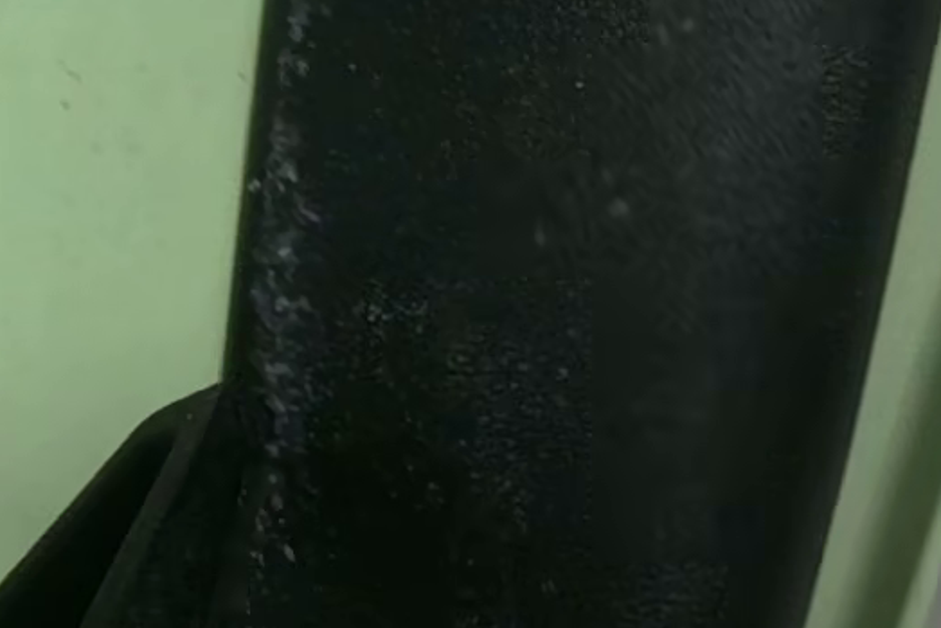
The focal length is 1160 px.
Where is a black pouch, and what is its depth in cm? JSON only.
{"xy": [603, 9], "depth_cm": 10.7}
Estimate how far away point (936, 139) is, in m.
0.142
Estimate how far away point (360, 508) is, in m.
0.120
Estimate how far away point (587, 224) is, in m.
0.110
